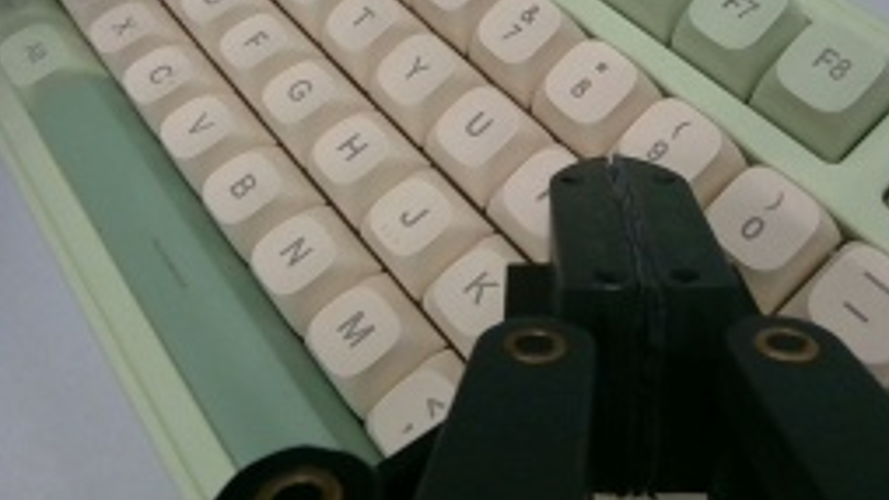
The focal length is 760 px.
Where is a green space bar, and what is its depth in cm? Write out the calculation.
Pixel: (271, 403)
Edges: (145, 313), (233, 250)
Size in the image = √((233 - 145)² + (313 - 250)²) = 108 px
Actual size ≈ 1.8 cm
Depth = focal length · actual size / size in the image = 760 · 1.8 / 108 = 12.7 cm
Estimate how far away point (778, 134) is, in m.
0.126
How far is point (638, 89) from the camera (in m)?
0.128
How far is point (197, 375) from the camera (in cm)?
12.5
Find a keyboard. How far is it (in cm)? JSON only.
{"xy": [369, 5], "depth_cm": 15.4}
